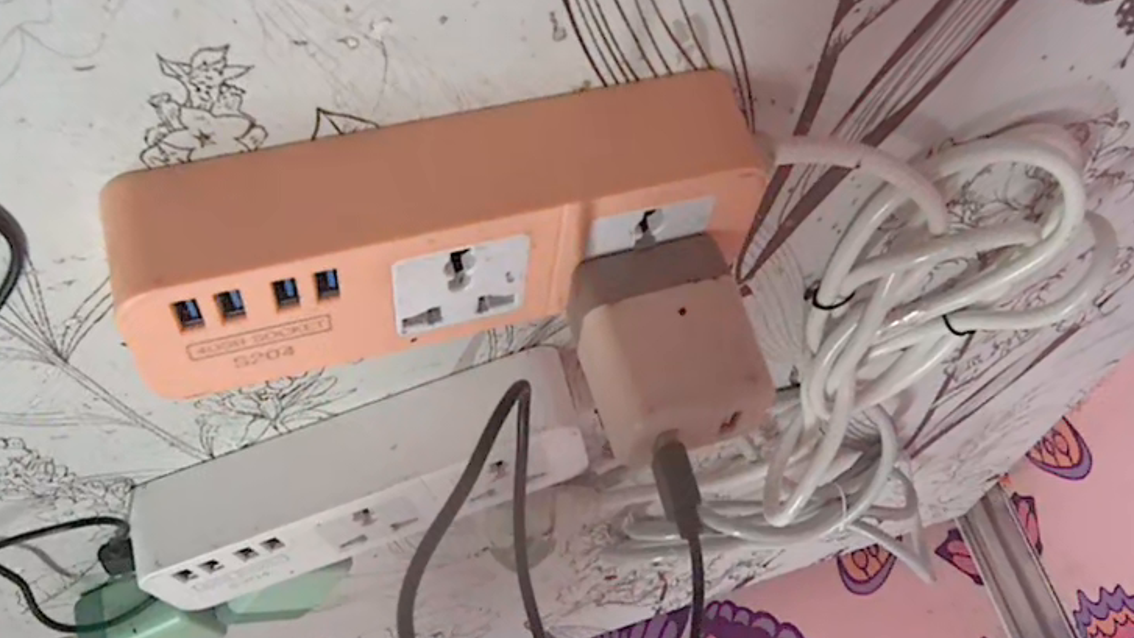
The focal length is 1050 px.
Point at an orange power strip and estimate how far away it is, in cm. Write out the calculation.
Location: (390, 239)
Endpoints: (114, 292), (762, 178)
Size in pixels = √((762 - 114)² + (292 - 178)²) = 658 px
Real size ≈ 15.4 cm
Distance = focal length · real size / size in pixels = 1050 · 15.4 / 658 = 24.6 cm
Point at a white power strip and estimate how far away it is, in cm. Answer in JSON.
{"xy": [328, 492], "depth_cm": 35.6}
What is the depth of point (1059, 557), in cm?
78.5
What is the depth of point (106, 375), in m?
0.305
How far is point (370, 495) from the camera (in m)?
0.356
